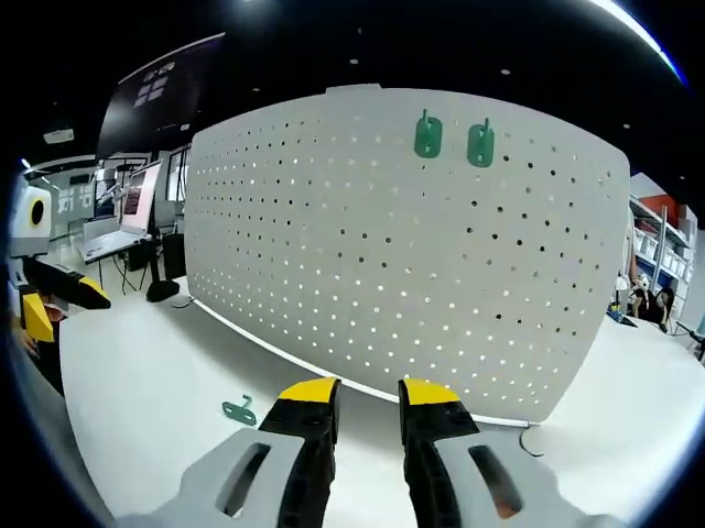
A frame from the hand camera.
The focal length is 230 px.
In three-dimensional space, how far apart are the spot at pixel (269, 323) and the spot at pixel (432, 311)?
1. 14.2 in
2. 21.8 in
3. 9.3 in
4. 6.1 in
3. 9.3 in
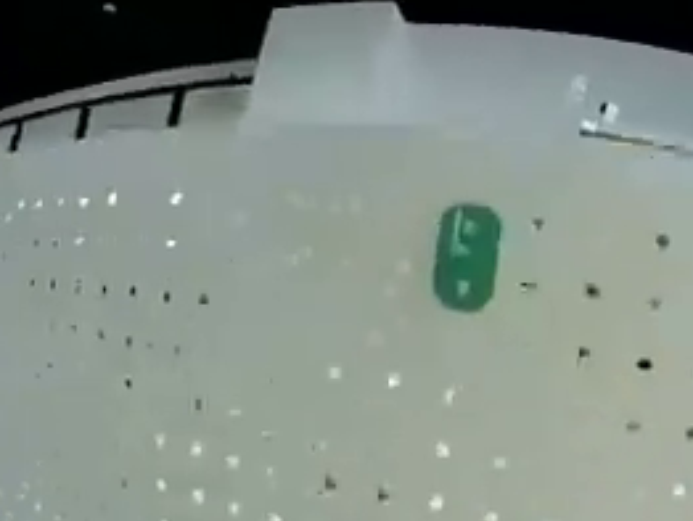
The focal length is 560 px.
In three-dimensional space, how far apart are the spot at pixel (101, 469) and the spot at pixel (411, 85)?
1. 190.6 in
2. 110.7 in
2. 110.7 in
